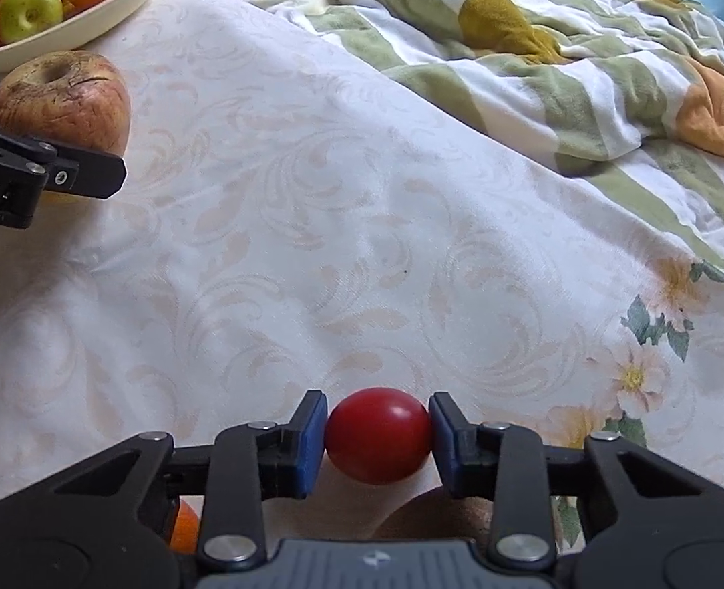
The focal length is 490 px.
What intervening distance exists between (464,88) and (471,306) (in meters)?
0.304

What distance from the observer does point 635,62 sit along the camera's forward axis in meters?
0.488

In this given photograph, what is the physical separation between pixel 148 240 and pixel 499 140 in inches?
13.62

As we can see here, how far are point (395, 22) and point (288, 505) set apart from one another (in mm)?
603

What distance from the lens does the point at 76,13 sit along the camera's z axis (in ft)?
0.867

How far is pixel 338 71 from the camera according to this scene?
0.260 m

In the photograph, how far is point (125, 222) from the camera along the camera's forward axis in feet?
0.660

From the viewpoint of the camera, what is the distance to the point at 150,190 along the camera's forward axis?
0.688ft

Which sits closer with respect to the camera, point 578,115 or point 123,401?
point 123,401

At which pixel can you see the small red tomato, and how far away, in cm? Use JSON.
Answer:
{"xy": [379, 435], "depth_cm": 12.4}

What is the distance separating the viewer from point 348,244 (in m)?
0.201

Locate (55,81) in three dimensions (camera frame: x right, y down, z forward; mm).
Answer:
(-123, -84, 158)

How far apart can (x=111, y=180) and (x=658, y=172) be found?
0.562m

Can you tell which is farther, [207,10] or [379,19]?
[379,19]

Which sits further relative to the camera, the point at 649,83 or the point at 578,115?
the point at 649,83

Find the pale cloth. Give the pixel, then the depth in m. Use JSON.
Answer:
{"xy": [302, 222], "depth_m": 0.205}

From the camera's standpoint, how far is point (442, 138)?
0.240 metres

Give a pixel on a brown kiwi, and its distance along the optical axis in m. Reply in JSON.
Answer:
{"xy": [435, 517], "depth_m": 0.120}

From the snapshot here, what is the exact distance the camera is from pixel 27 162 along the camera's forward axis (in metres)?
0.121

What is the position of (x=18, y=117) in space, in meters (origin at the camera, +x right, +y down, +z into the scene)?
(-0.128, -0.065, 0.144)
